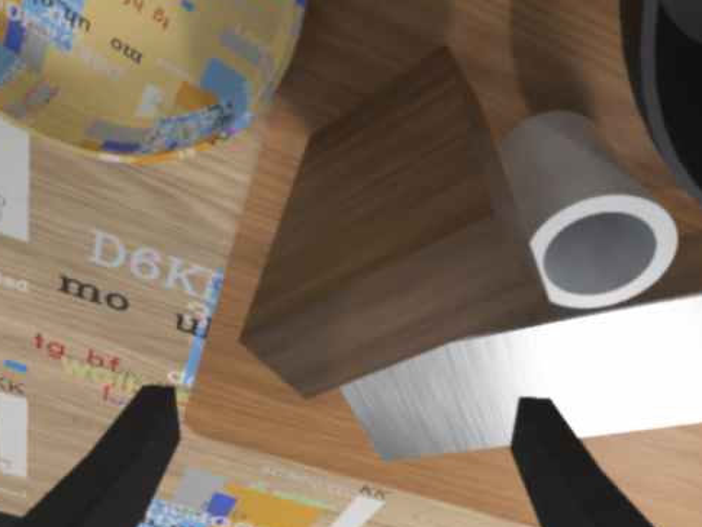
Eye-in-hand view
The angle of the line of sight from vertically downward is 39 deg.
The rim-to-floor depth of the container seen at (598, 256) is 0.04 m.
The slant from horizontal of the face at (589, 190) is 89 deg.
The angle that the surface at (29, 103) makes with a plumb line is 12 deg.
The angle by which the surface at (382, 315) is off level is 0 deg.
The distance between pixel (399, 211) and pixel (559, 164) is 0.06 m.
